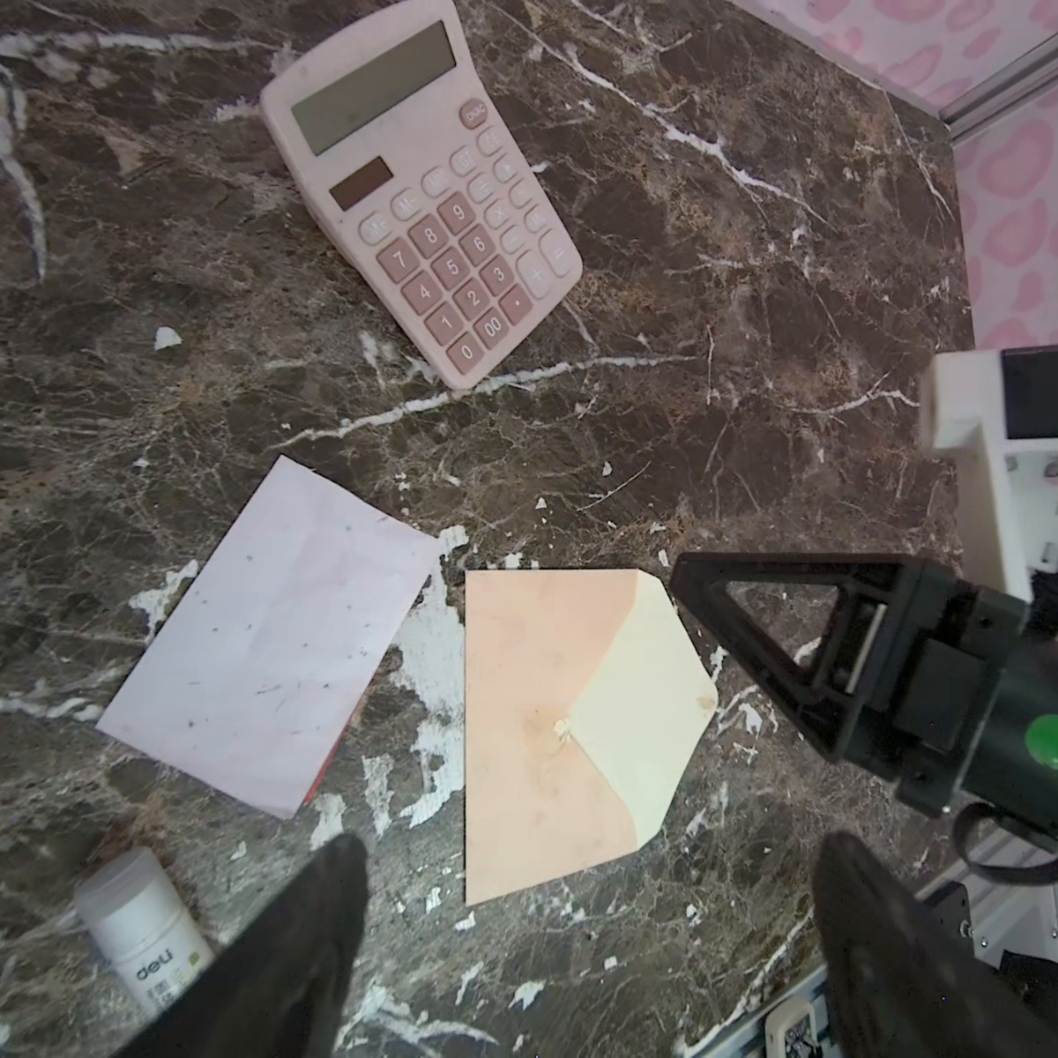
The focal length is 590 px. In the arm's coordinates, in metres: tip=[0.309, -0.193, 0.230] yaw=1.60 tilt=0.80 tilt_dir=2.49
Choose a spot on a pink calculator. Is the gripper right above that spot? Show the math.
Pink calculator: pixel (408, 167)
Spot straight below the gripper: (333, 703)
Error right in the image ≈ 0.022 m
Error up in the image ≈ 0.240 m
Image right, in the arm's axes = (cos(yaw), sin(yaw)) = (cos(1.60), sin(1.60)) = (-0.029, 1.000)
Image up, in the arm's axes = (-sin(yaw), cos(yaw)) = (-1.000, -0.029)
Move = error right × image right + error up × image up = 0.022 × (-0.029, 1.000) + 0.240 × (-1.000, -0.029) = (-0.241, 0.015) m
New position = tip + move = (0.309, -0.193) + (-0.241, 0.015) = (0.068, -0.178) m
Length of the move = √((-0.241)² + 0.015²) = 0.241 m
Lined up (within 0.02 m)? 0.241 ≥ 0.02, so no
